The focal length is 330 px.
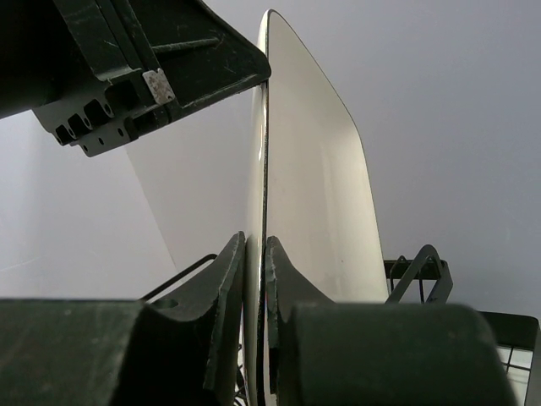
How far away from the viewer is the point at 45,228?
2.277 feet

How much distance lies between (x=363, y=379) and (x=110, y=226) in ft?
2.825

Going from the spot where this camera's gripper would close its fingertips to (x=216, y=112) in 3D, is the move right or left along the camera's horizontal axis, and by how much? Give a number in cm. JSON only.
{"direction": "left", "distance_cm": 9.7}

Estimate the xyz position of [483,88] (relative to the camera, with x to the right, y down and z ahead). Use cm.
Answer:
(24.5, -13.8, 37.7)

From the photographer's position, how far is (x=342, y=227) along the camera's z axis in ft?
0.741

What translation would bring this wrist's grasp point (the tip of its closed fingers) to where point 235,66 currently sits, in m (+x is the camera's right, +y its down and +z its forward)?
(-0.011, -0.085, 0.010)

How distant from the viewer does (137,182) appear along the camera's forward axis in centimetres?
85.7

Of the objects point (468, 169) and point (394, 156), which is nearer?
point (468, 169)

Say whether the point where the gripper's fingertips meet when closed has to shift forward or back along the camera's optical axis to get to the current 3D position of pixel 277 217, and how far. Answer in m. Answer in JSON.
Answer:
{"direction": "forward", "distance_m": 0.033}

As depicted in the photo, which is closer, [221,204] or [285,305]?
[285,305]

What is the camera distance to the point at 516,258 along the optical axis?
426mm

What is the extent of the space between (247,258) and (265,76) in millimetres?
101

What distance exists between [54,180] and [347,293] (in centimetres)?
74.0

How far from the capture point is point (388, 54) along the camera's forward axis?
1.385 feet

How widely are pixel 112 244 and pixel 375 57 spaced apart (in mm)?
695

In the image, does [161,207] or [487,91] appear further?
[161,207]

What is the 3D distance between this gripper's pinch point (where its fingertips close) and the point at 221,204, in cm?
58.1

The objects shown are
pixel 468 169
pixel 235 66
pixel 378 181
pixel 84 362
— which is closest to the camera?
pixel 84 362

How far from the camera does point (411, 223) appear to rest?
49.5cm

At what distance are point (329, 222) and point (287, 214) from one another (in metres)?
0.040

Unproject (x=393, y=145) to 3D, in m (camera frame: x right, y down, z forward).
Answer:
(0.173, -0.088, 0.465)

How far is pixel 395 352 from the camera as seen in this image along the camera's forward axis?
1.21 inches

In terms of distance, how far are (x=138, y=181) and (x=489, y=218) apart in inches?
30.27

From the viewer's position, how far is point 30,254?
67.0 centimetres

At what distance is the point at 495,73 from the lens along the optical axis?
365 millimetres

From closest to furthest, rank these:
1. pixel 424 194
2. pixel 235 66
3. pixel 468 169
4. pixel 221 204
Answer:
1. pixel 235 66
2. pixel 468 169
3. pixel 424 194
4. pixel 221 204

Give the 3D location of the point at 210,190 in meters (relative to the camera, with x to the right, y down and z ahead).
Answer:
(-0.131, -0.038, 0.724)
